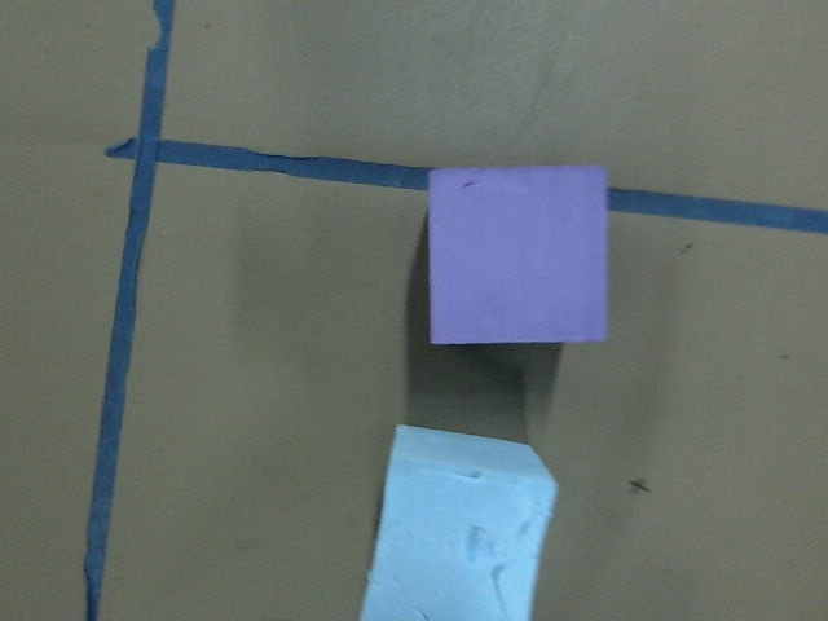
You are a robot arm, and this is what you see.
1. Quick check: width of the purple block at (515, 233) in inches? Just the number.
2.3
